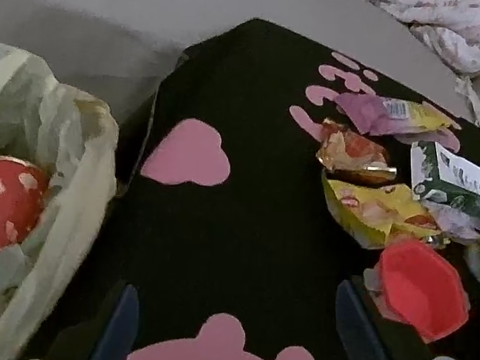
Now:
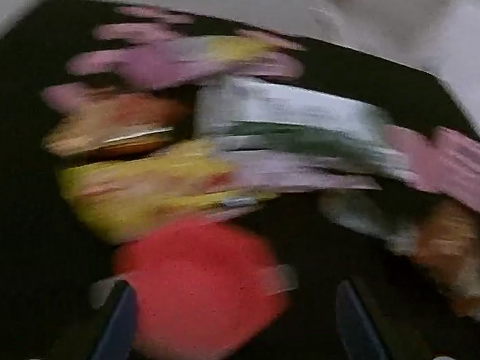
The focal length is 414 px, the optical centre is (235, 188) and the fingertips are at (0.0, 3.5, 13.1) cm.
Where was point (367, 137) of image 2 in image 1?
out of view
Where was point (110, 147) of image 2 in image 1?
[357, 172]
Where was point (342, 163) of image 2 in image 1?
out of view
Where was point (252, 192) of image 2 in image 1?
[444, 236]
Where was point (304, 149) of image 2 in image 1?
[474, 213]
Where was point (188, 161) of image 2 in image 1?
[403, 200]
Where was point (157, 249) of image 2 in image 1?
[396, 260]
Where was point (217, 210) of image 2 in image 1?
[426, 242]
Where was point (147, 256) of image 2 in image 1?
[389, 263]
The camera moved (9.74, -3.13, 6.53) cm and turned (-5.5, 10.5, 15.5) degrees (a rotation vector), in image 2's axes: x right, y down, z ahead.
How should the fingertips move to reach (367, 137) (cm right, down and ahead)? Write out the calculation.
Match in image 1: out of view, so can't triangulate
Depth ≈ 30.6 cm
Right of the camera ≈ 10.2 cm
Down from the camera ≈ -3.9 cm
Offset = (right, down, depth) − fingertips = (10.2, -3.9, 30.6) − (0.0, 3.5, 13.1) = (10.2, -7.4, 17.5) cm
Between the fingers? no
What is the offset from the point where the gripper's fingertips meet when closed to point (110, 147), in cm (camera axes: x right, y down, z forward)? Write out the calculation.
Match in image 1: (357, 172)
Lens distortion: small
Without the rotation = (357, 172) rotated by (5.5, -10.5, -15.5) degrees = (266, 112)
Parallax in x = 266 − 110 = 156 px
Pixels from centre = 266 − 235 = 31 px
Depth = (focal length × move right − pixels from centre × move ahead) / parallax = (414 × 9.74 − 31 × 6.53) / 156 = (4032.36 − 202.43) / 156 = 3829.93 / 156 = 24.6 cm
Right of the camera ≈ -7.7 cm
Down from the camera ≈ -2.5 cm
Offset = (right, down, depth) − fingertips = (-7.7, -2.5, 24.6) − (0.0, 3.5, 13.1) = (-7.7, -6.0, 11.5) cm
Between the fingers? no
